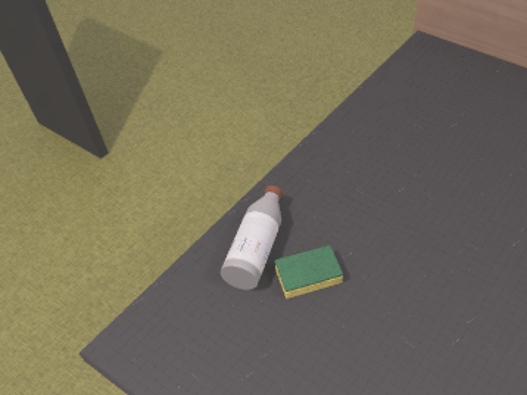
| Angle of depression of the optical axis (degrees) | 47 deg |
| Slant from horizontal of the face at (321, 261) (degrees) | 0 deg |
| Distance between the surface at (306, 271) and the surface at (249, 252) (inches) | 3.7 inches |
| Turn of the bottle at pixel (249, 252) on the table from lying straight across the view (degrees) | 72 deg |
